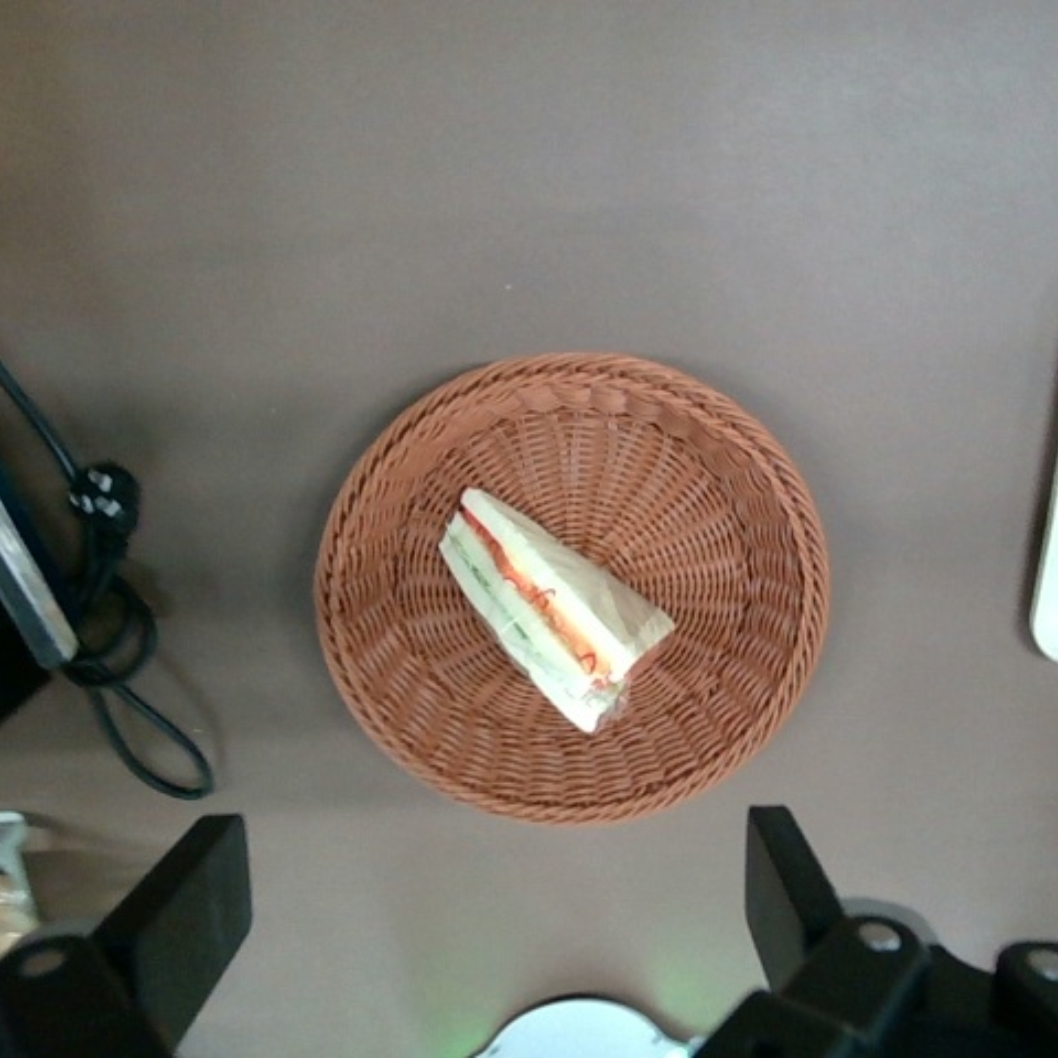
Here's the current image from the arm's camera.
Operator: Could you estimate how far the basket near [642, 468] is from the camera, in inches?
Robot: About 19.7 inches.
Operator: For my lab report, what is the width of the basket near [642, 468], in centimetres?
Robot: About 28.9 centimetres.
